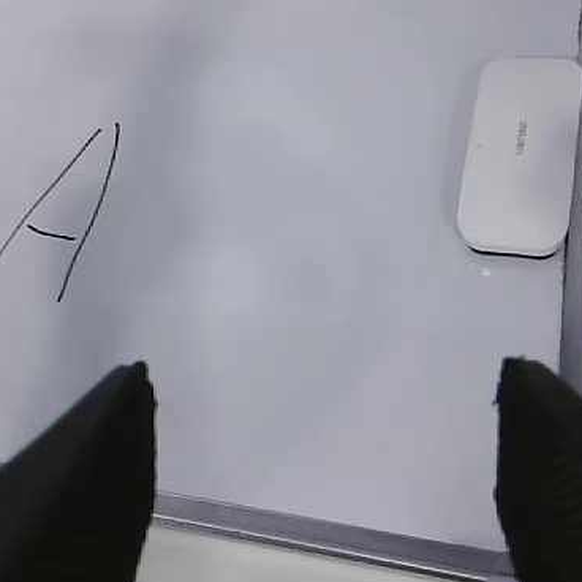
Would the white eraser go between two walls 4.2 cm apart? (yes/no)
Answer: no
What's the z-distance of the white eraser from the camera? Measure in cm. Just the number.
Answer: 45.1
